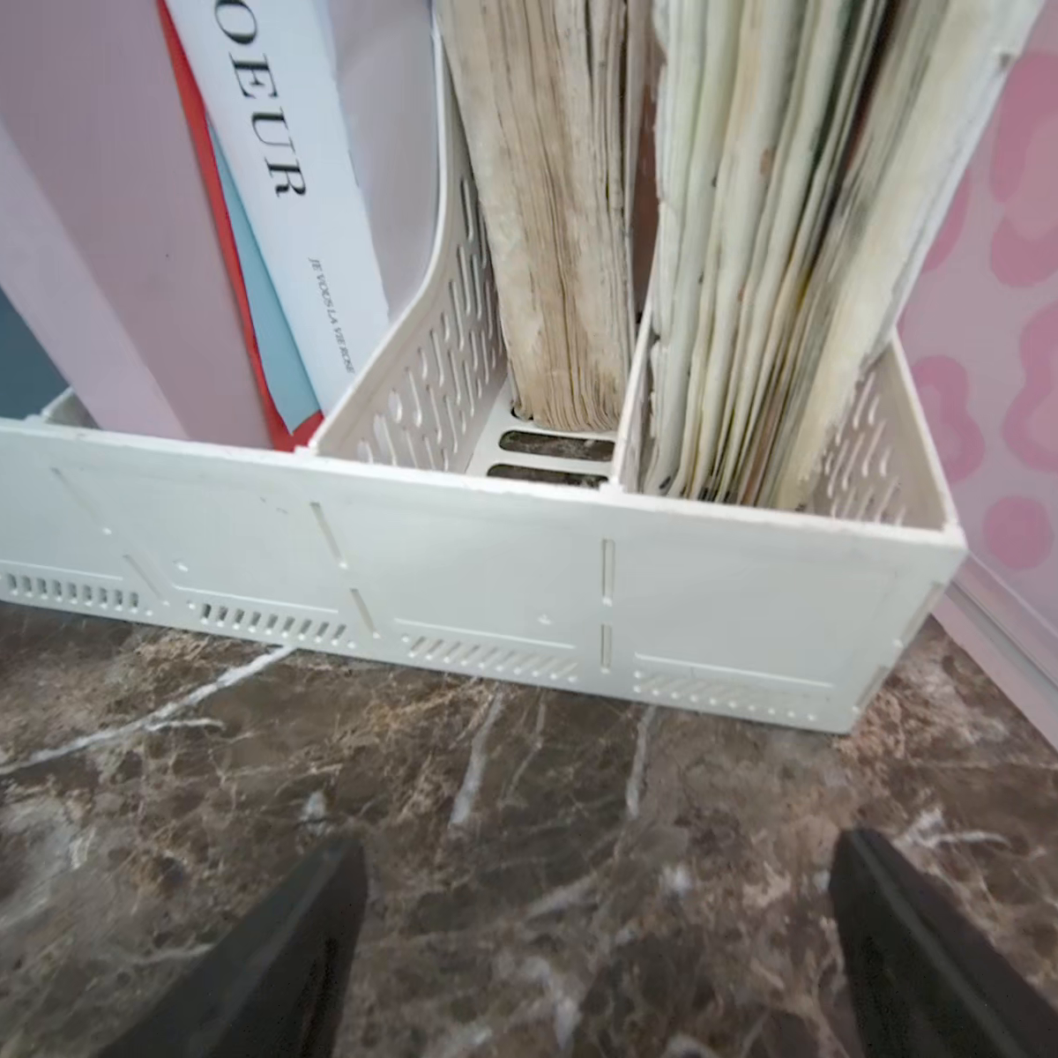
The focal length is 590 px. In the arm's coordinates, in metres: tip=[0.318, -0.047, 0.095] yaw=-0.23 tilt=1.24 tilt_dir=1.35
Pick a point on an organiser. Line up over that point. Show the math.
Organiser: pixel (484, 558)
Spot straight below the gripper: (601, 982)
Offset right in the picture ≈ -0.031 m
Offset up in the picture ≈ 0.079 m
Picture right, in the arm's axes = (cos(yaw), sin(yaw)) = (cos(-0.23), sin(-0.23)) = (0.974, -0.228)
Picture up, in the arm's axes = (-sin(yaw), cos(yaw)) = (0.228, 0.974)
Move = offset right × picture right + offset up × picture up = -0.031 × (0.974, -0.228) + 0.079 × (0.228, 0.974) = (-0.012, 0.084) m
Target = tip + move = (0.318, -0.047) + (-0.012, 0.084) = (0.306, 0.037) m
Length of the move = √((-0.012)² + 0.084²) = 0.085 m
Already lined up (within 0.02 m)? 0.085 ≥ 0.02, so no
